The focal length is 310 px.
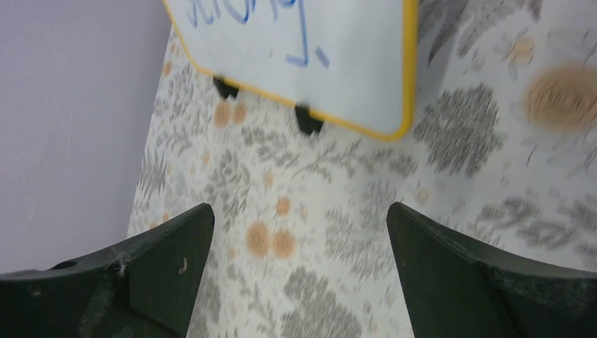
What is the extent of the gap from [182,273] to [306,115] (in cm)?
18.8

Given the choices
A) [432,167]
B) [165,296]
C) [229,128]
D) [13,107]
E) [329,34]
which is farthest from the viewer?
[13,107]

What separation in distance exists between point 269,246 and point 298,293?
6.0 centimetres

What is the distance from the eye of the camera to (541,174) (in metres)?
0.179

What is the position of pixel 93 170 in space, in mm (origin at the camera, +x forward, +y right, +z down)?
(579, -398, -5)

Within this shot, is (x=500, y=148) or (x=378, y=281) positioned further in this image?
(x=378, y=281)

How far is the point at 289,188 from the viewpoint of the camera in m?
0.316

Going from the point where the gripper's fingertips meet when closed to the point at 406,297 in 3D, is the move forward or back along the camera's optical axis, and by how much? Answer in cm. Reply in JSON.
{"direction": "back", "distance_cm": 2.5}

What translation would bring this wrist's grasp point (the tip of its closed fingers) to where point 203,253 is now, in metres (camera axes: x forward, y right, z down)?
(-0.014, -0.043, 0.018)

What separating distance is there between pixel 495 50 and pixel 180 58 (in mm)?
478

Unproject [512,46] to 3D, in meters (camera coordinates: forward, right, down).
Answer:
(0.195, 0.137, -0.082)

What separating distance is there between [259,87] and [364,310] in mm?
232

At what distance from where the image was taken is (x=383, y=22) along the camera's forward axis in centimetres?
16.5

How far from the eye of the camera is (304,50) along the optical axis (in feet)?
0.750

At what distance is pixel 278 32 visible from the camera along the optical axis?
240mm

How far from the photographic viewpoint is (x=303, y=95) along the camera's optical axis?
262 millimetres

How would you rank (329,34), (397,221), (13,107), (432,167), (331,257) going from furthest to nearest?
1. (13,107)
2. (331,257)
3. (432,167)
4. (329,34)
5. (397,221)

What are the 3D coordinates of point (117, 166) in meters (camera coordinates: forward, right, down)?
(0.607, -0.370, -0.012)

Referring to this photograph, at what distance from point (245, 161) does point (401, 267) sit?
270mm

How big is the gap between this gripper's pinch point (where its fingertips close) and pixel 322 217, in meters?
0.139

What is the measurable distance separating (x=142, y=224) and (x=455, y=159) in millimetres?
543

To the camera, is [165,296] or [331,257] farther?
[331,257]

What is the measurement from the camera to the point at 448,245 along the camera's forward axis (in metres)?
0.091

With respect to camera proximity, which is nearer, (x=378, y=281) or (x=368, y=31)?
(x=368, y=31)

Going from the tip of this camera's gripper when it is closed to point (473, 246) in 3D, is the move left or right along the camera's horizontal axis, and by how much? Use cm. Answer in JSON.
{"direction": "right", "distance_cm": 5.3}

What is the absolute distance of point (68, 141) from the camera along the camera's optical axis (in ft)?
1.769

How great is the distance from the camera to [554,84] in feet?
0.587
